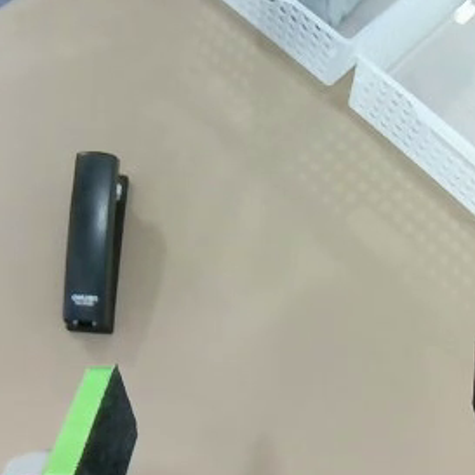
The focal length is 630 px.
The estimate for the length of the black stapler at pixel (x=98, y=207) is 4.7 in.
